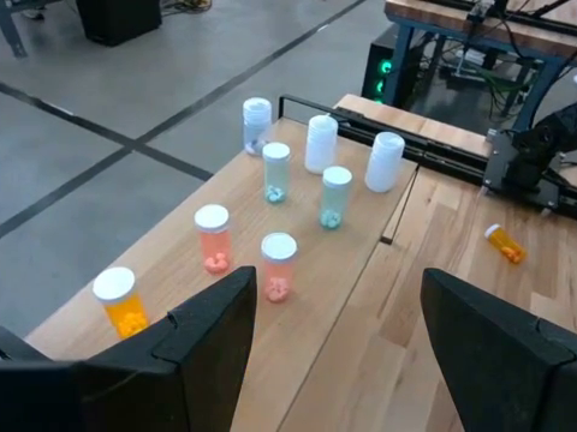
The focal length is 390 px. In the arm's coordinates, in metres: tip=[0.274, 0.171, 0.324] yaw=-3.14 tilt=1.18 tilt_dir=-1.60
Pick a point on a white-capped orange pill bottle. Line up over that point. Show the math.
White-capped orange pill bottle: pixel (210, 216)
Spot straight below the gripper: below the image
Offset right in the image ~ -0.082 m
Offset up in the image ~ 0.163 m
Image right, in the arm's axes = (cos(yaw), sin(yaw)) = (cos(-3.14), sin(-3.14)) = (-1.000, -0.002)
Image up, in the arm's axes = (-sin(yaw), cos(yaw)) = (0.002, -1.000)
Move = offset right * image right + offset up * image up = -0.082 * (-1.000, -0.002) + 0.163 * (0.002, -1.000) = (0.082, -0.163) m
New position = tip + move = (0.274, 0.171) + (0.082, -0.163) = (0.356, 0.008) m
Length of the move = sqrt(0.082**2 + (-0.163)**2) = 0.182 m
Already lined up (within 0.02 m)? 0.182 >= 0.02, so no
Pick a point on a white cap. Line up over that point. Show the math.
White cap: pixel (114, 281)
Spot straight below the gripper: below the image
Offset right in the image ~ -0.134 m
Offset up in the image ~ 0.095 m
Image right, in the arm's axes = (cos(yaw), sin(yaw)) = (cos(-3.14), sin(-3.14)) = (-1.000, -0.002)
Image up, in the arm's axes = (-sin(yaw), cos(yaw)) = (0.002, -1.000)
Move = offset right * image right + offset up * image up = -0.134 * (-1.000, -0.002) + 0.095 * (0.002, -1.000) = (0.134, -0.095) m
New position = tip + move = (0.274, 0.171) + (0.134, -0.095) = (0.408, 0.076) m
Length of the move = sqrt(0.134**2 + (-0.095)**2) = 0.164 m
Already lined up (within 0.02 m)? 0.164 >= 0.02, so no
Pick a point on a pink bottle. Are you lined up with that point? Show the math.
Pink bottle: pixel (278, 245)
Spot straight below the gripper: below the image
Offset right in the image ~ -0.027 m
Offset up in the image ~ 0.137 m
Image right, in the arm's axes = (cos(yaw), sin(yaw)) = (cos(-3.14), sin(-3.14)) = (-1.000, -0.002)
Image up, in the arm's axes = (-sin(yaw), cos(yaw)) = (0.002, -1.000)
Move = offset right * image right + offset up * image up = -0.027 * (-1.000, -0.002) + 0.137 * (0.002, -1.000) = (0.027, -0.137) m
New position = tip + move = (0.274, 0.171) + (0.027, -0.137) = (0.301, 0.034) m
Length of the move = sqrt(0.027**2 + (-0.137)**2) = 0.140 m
Lined up (within 0.02 m)? 0.140 >= 0.02, so no
